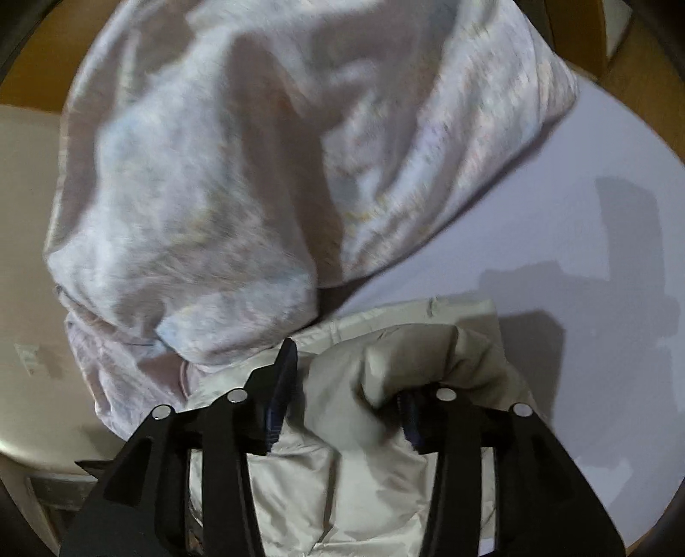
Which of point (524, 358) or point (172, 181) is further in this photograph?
point (524, 358)

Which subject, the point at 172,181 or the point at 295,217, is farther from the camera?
the point at 295,217

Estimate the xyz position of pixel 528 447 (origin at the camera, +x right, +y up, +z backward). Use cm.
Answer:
(5.0, -4.5, -4.7)

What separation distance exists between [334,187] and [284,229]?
48mm

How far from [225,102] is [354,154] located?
0.301 ft

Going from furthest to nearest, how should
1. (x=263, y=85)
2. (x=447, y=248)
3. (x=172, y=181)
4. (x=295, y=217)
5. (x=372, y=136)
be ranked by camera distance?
(x=447, y=248), (x=295, y=217), (x=372, y=136), (x=172, y=181), (x=263, y=85)

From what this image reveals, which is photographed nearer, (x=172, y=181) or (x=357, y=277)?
(x=172, y=181)

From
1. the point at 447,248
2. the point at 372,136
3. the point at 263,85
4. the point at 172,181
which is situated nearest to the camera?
the point at 263,85

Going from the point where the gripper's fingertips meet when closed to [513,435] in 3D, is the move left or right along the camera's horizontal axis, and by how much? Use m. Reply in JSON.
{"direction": "right", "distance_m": 0.047}

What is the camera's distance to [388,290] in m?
0.27

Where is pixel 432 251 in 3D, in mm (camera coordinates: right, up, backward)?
(87, 27, -242)

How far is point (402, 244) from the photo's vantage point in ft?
0.78

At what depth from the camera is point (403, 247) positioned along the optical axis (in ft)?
0.79

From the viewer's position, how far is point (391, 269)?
26.6 cm

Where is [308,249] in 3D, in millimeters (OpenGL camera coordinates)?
(-29, 26, -225)

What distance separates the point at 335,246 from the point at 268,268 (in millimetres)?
63

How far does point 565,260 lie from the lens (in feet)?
0.54

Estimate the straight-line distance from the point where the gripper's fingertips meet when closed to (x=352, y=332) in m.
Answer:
0.12

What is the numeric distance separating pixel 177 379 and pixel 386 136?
446 millimetres

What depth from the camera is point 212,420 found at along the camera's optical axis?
0.202 ft

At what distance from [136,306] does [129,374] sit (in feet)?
0.66

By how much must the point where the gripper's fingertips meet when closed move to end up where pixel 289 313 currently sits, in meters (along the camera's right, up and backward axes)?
(-0.055, 0.002, -0.138)

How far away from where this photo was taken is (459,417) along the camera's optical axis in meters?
0.06

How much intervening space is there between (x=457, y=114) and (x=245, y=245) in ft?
0.61

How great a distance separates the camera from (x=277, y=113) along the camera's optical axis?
12.6 centimetres

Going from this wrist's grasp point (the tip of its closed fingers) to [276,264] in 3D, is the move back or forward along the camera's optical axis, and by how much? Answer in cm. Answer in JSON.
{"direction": "forward", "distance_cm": 8.3}

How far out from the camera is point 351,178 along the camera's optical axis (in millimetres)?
181
